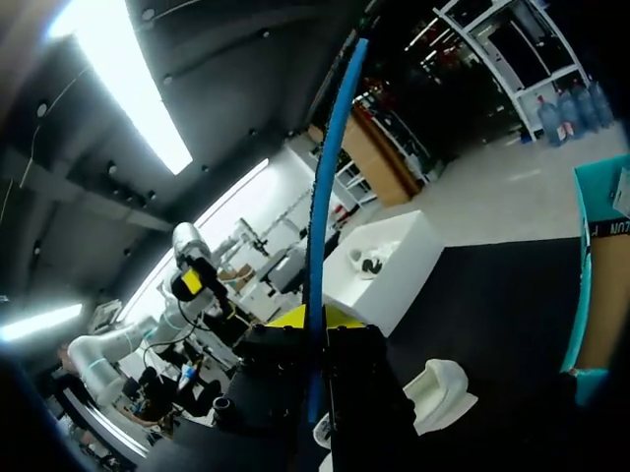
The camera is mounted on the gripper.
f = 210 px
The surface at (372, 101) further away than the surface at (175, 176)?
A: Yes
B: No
B
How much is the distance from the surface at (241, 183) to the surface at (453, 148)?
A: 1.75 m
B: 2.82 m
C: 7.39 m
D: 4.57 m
D
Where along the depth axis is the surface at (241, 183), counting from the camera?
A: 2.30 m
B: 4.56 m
B
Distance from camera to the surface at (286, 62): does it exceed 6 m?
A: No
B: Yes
A
